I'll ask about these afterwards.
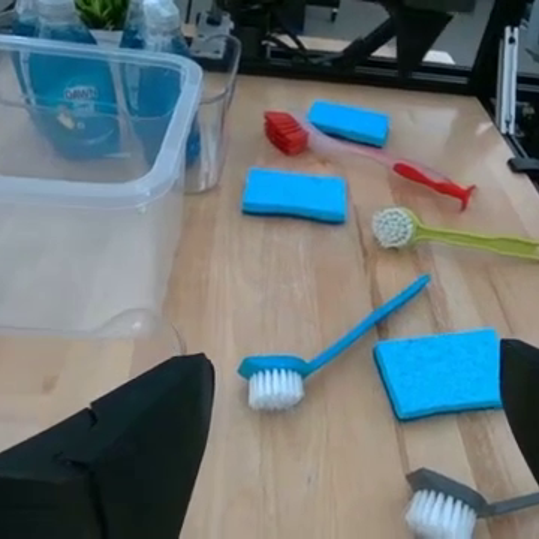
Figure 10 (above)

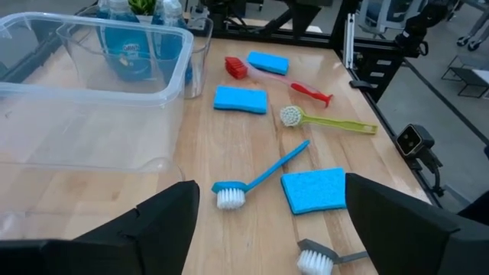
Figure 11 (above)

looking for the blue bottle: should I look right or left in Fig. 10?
left
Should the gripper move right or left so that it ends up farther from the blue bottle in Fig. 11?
right
